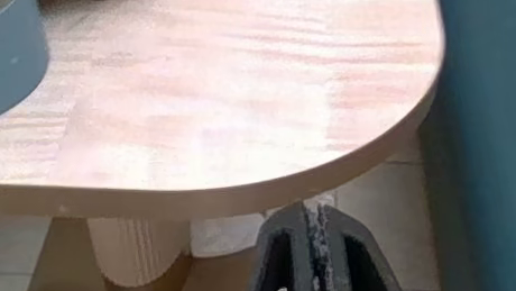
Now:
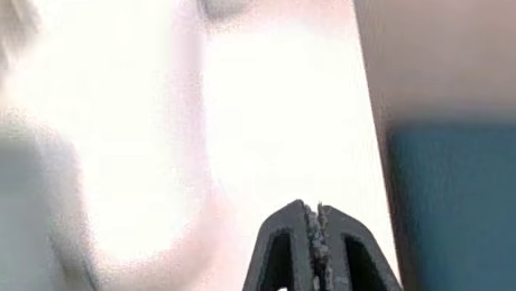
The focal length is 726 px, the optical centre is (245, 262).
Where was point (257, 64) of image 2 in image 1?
out of view
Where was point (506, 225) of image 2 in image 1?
out of view
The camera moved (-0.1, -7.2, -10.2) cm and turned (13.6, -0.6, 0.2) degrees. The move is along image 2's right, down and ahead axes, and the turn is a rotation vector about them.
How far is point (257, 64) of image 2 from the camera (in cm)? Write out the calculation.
Same point in image 1: out of view, so can't triangulate
Estimated depth ≈ 92.4 cm
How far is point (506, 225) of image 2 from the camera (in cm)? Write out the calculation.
Same point in image 1: out of view, so can't triangulate
Estimated depth ≈ 115.8 cm
